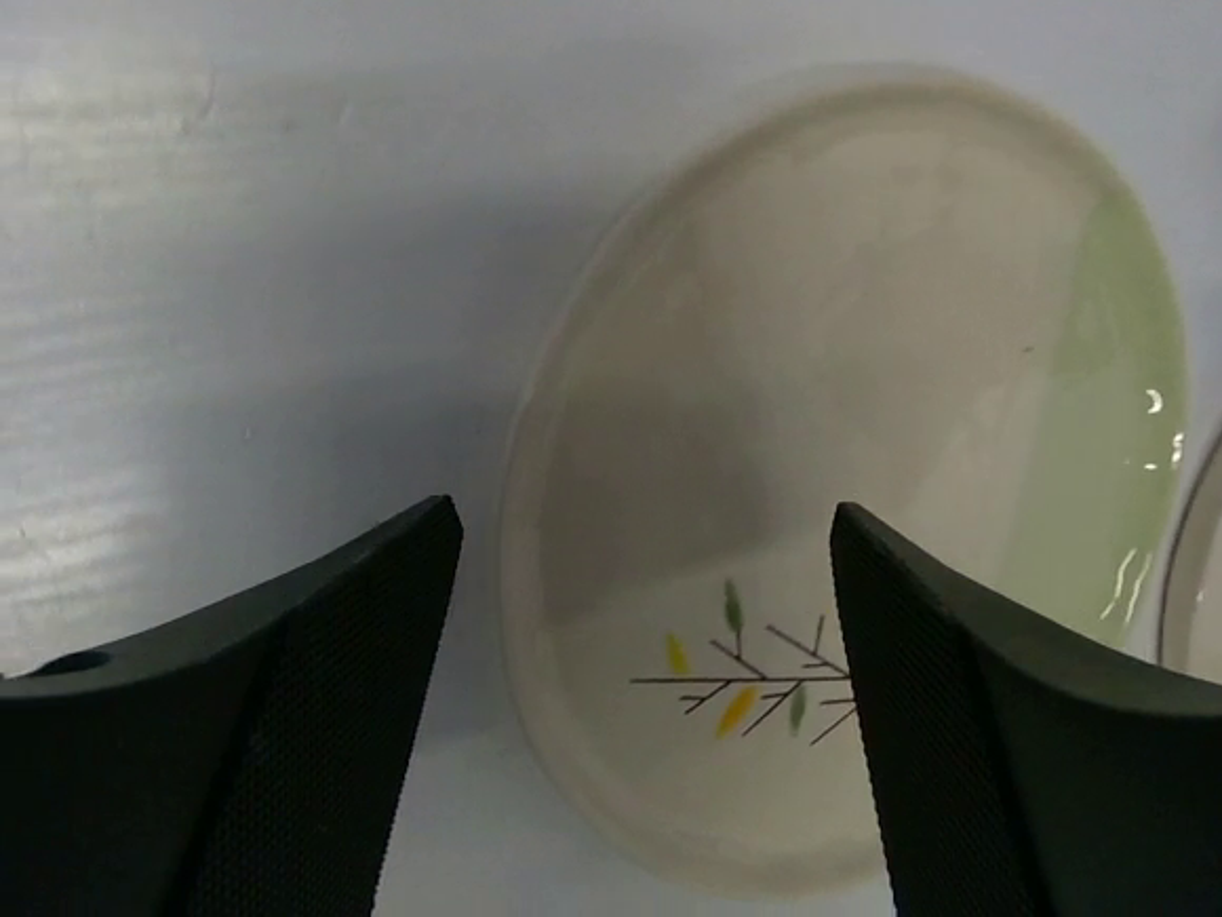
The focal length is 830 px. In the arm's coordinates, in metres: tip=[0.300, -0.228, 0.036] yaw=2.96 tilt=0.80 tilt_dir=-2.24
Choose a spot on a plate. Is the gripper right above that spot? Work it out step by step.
Plate: pixel (896, 304)
Where the gripper would land: (591, 480)
Error right in the image ≈ 0.076 m
Error up in the image ≈ 0.035 m
Image right, in the arm's axes = (cos(yaw), sin(yaw)) = (cos(2.96), sin(2.96)) = (-0.984, 0.181)
Image up, in the arm's axes = (-sin(yaw), cos(yaw)) = (-0.181, -0.984)
Move = error right × image right + error up × image up = 0.076 × (-0.984, 0.181) + 0.035 × (-0.181, -0.984) = (-0.081, -0.021) m
Target = tip + move = (0.300, -0.228) + (-0.081, -0.021) = (0.219, -0.249) m
Length of the move = √((-0.081)² + (-0.021)²) = 0.084 m
Lined up (within 0.02 m)? 0.084 ≥ 0.02, so no
